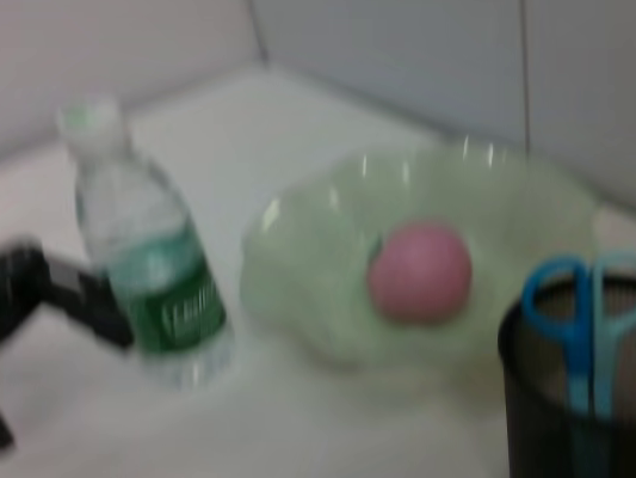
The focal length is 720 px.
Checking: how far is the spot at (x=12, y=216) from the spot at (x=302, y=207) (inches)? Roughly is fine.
13 in
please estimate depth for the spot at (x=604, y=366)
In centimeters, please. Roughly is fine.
28 cm
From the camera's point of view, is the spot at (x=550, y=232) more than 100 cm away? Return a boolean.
False
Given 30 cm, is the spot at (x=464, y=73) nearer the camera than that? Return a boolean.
False
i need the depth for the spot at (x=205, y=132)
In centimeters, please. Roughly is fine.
76 cm
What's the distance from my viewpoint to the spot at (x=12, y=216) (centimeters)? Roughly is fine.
68 cm
